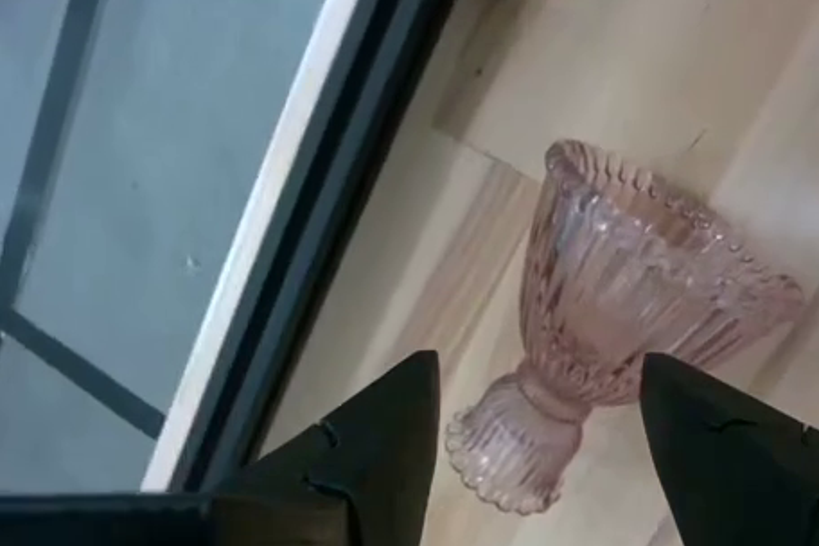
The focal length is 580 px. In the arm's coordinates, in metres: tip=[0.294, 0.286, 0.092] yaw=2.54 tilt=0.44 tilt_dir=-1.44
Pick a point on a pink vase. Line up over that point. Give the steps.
Pink vase: pixel (647, 279)
Going straight down, the gripper lands at: (574, 348)
Offset right in the image ~ 0.018 m
Offset up in the image ~ 0.017 m
Image right, in the arm's axes = (cos(yaw), sin(yaw)) = (cos(2.54), sin(2.54)) = (-0.824, 0.566)
Image up, in the arm's axes = (-sin(yaw), cos(yaw)) = (-0.566, -0.824)
Move = offset right * image right + offset up * image up = 0.018 * (-0.824, 0.566) + 0.017 * (-0.566, -0.824) = (-0.024, -0.004) m
Goal = tip + move = (0.294, 0.286) + (-0.024, -0.004) = (0.270, 0.282) m
Distance to move = sqrt((-0.024)**2 + (-0.004)**2) = 0.024 m
Lined up already (within 0.02 m)? 0.024 >= 0.02, so no
